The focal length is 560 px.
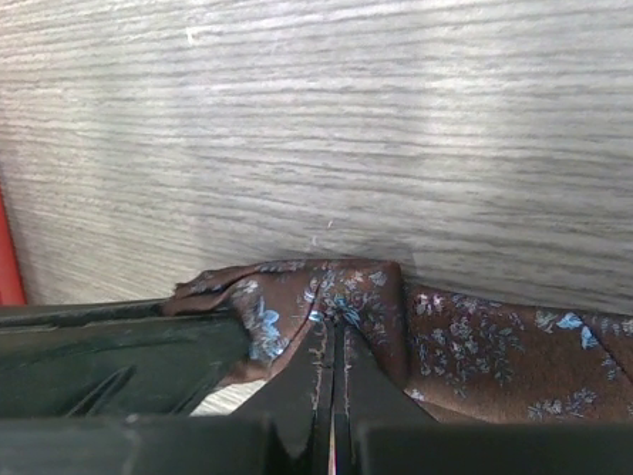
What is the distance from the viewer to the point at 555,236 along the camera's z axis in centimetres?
11.3

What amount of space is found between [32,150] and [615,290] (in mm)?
238

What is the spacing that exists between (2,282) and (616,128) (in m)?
0.29

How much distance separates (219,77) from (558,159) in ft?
0.32

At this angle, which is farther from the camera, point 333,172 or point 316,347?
point 333,172

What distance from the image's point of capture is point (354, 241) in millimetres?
149

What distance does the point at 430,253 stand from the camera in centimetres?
13.5

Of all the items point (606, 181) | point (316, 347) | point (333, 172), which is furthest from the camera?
point (333, 172)

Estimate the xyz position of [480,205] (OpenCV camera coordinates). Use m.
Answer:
(0.036, -0.007, 0.123)

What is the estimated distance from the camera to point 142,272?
0.22 m

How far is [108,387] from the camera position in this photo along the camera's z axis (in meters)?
0.15

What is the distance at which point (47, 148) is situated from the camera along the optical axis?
0.794 ft

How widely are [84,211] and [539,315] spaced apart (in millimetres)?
191

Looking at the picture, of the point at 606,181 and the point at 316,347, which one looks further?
the point at 316,347

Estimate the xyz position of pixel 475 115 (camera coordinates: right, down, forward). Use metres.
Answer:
(0.034, -0.026, 0.118)

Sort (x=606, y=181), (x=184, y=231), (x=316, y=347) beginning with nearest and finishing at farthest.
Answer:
(x=606, y=181), (x=316, y=347), (x=184, y=231)

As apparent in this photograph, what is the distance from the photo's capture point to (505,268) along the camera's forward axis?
0.12 m

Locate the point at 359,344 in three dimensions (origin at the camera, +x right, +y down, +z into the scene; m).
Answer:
(0.010, 0.025, 0.127)

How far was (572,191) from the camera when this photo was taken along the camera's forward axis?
0.11 meters

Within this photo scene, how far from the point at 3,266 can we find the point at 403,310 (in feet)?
0.79

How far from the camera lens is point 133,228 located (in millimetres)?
217

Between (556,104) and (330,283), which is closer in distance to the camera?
(556,104)

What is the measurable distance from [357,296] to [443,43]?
0.06 m
